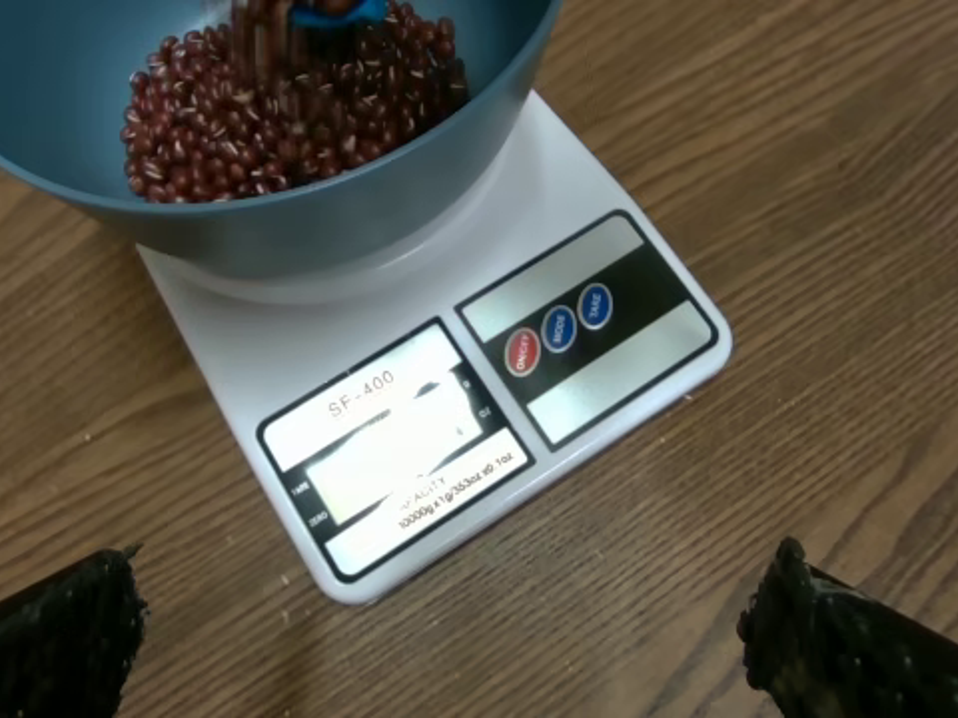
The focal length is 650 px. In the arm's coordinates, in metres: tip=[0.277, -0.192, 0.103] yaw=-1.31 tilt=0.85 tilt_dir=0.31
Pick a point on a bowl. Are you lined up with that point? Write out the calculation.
Bowl: at (26, 62)
Where the gripper would land if lowered straight down: (474, 611)
Error right in the image ≈ -0.127 m
Error up in the image ≈ 0.147 m
Image right, in the arm's axes = (cos(yaw), sin(yaw)) = (cos(-1.31), sin(-1.31)) = (0.258, -0.966)
Image up, in the arm's axes = (-sin(yaw), cos(yaw)) = (0.966, 0.258)
Move = error right × image right + error up × image up = -0.127 × (0.258, -0.966) + 0.147 × (0.966, 0.258) = (0.109, 0.161) m
Goal = tip + move = (0.277, -0.192) + (0.109, 0.161) = (0.386, -0.031) m
Distance to move = √(0.109² + 0.161²) = 0.194 m
Lined up (within 0.02 m)? 0.194 ≥ 0.02, so no
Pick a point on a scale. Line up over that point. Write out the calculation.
Scale: at (426, 375)
Where the gripper would land if lowered straight down: (474, 611)
Error right in the image ≈ -0.014 m
Error up in the image ≈ 0.069 m
Image right, in the arm's axes = (cos(yaw), sin(yaw)) = (cos(-1.31), sin(-1.31)) = (0.258, -0.966)
Image up, in the arm's axes = (-sin(yaw), cos(yaw)) = (0.966, 0.258)
Move = error right × image right + error up × image up = -0.014 × (0.258, -0.966) + 0.069 × (0.966, 0.258) = (0.063, 0.031) m
Goal = tip + move = (0.277, -0.192) + (0.063, 0.031) = (0.340, -0.161) m
Distance to move = √(0.063² + 0.031²) = 0.070 m
Already lined up (within 0.02 m)? 0.070 ≥ 0.02, so no
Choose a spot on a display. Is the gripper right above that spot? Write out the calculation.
Display: at (390, 447)
Where the gripper would land if lowered straight down: (474, 611)
Error right in the image ≈ -0.025 m
Error up in the image ≈ 0.047 m
Image right, in the arm's axes = (cos(yaw), sin(yaw)) = (cos(-1.31), sin(-1.31)) = (0.258, -0.966)
Image up, in the arm's axes = (-sin(yaw), cos(yaw)) = (0.966, 0.258)
Move = error right × image right + error up × image up = -0.025 × (0.258, -0.966) + 0.047 × (0.966, 0.258) = (0.039, 0.036) m
Goal = tip + move = (0.277, -0.192) + (0.039, 0.036) = (0.316, -0.156) m
Distance to move = √(0.039² + 0.036²) = 0.053 m
Lined up (within 0.02 m)? 0.053 ≥ 0.02, so no
